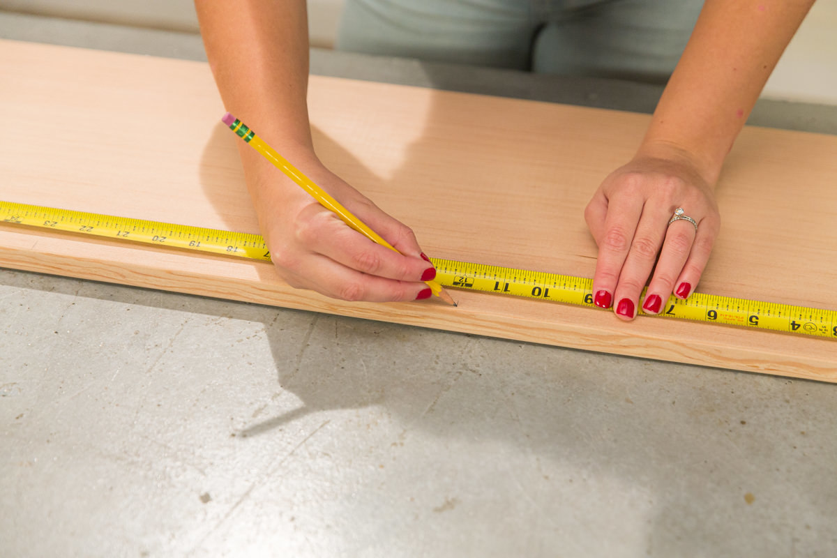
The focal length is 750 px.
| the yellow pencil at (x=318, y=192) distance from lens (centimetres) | 45 |
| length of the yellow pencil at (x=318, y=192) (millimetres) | 178 |
